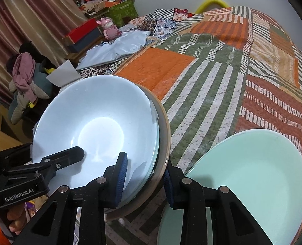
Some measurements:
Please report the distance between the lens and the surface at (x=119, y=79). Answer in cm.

12.9 centimetres

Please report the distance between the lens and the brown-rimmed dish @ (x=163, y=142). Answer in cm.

9.9 centimetres

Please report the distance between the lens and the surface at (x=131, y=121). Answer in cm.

14.0 centimetres

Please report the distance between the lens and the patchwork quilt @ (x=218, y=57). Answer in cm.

20.4 centimetres

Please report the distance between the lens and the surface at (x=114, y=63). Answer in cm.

55.1 centimetres

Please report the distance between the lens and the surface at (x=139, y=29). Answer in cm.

78.0 centimetres

